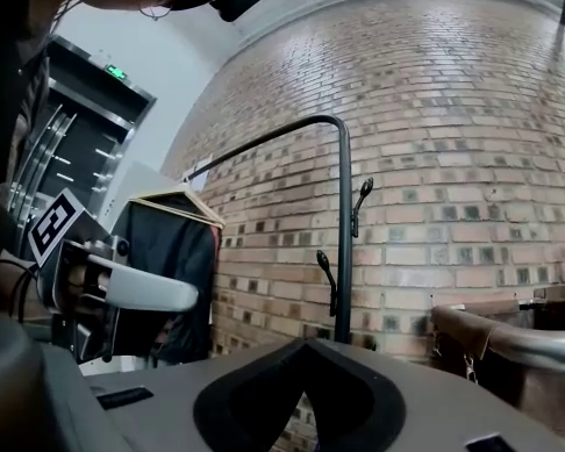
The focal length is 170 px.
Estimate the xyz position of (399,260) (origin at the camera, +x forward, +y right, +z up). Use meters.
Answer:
(0.411, 0.319, -0.091)

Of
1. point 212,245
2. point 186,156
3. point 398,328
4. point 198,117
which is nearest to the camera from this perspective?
point 398,328

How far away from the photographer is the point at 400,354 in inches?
12.67

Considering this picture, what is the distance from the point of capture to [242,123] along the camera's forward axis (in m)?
1.20

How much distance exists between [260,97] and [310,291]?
1411mm

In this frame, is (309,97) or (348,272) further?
(309,97)

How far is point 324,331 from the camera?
45.9cm

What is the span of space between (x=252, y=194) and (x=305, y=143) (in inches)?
13.21

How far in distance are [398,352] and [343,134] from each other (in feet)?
1.88

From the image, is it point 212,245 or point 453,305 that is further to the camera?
point 212,245

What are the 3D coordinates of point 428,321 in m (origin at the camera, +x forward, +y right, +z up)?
(0.315, 0.368, -0.238)

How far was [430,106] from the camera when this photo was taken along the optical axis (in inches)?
19.41

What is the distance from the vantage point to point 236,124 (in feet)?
4.09

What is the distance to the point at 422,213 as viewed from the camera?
0.41 meters

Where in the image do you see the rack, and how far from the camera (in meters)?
(342, 231), 0.292 meters

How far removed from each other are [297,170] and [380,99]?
501mm

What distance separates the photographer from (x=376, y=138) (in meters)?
0.58

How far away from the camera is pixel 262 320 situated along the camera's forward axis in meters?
0.59
